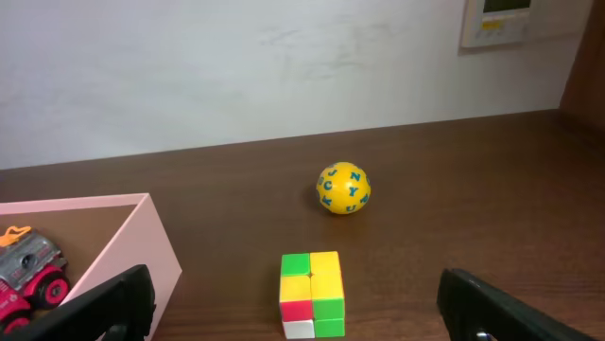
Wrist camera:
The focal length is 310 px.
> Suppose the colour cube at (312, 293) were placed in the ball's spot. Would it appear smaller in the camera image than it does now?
yes
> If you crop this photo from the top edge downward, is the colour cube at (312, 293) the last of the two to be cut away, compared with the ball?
yes
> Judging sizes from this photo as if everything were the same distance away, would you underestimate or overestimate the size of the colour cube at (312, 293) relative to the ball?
overestimate
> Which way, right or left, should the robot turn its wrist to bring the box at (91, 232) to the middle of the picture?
left
